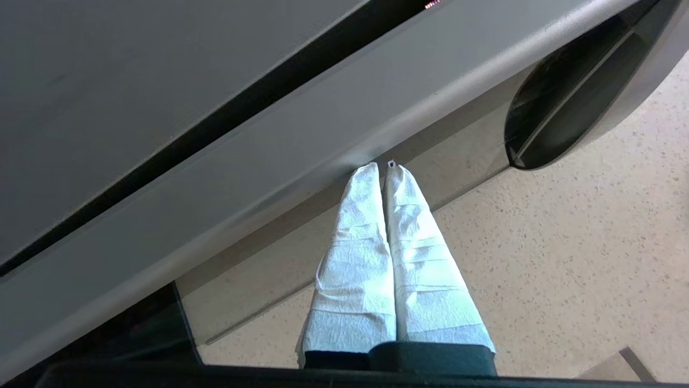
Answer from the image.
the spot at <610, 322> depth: 32 cm
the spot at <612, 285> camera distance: 33 cm
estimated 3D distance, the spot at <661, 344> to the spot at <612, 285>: 6 cm
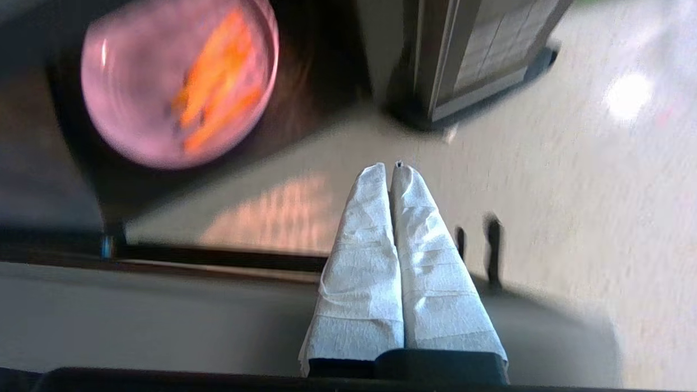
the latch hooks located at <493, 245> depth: 36 cm
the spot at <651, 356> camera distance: 33 cm
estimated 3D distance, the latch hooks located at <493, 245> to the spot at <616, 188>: 13 cm
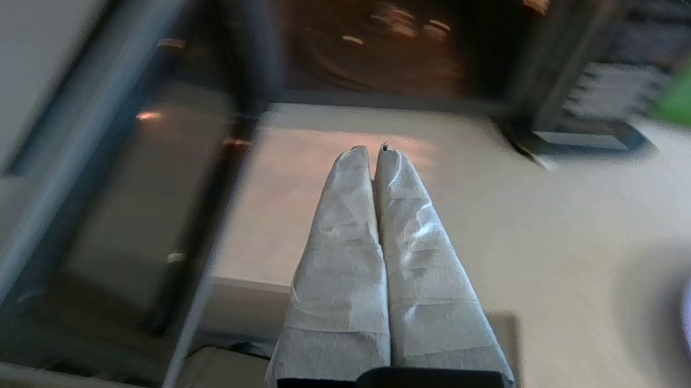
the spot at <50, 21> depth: 78 cm
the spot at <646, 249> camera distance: 51 cm
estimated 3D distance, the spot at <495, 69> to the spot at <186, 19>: 40 cm
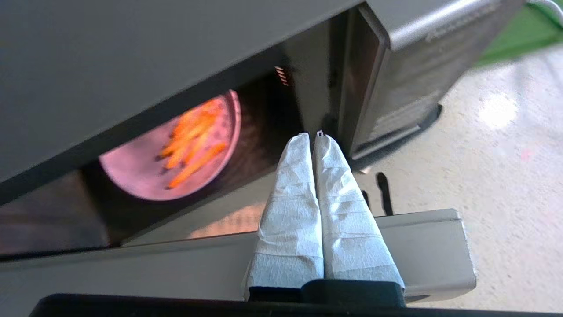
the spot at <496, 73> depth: 41 cm
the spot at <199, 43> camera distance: 15 cm
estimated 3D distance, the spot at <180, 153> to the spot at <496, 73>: 47 cm
